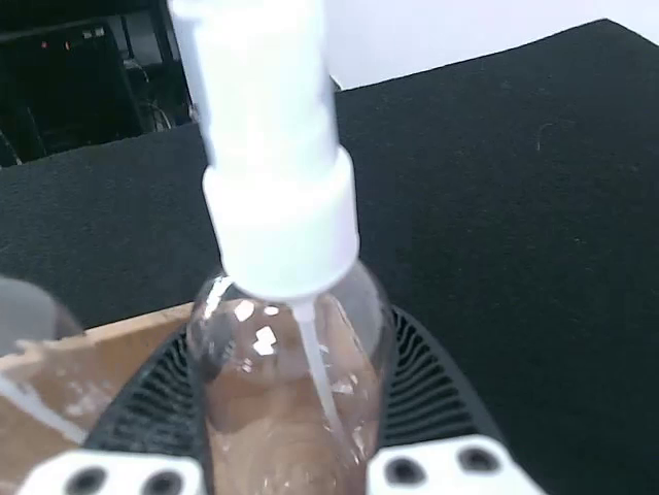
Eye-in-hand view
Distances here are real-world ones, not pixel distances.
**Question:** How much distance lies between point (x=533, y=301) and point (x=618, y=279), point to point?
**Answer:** My estimate is 4.1 cm.

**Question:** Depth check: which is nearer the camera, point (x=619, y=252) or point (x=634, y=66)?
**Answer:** Closer: point (x=619, y=252)

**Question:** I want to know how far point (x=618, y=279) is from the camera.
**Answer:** It's roughly 21.1 cm from the lens.

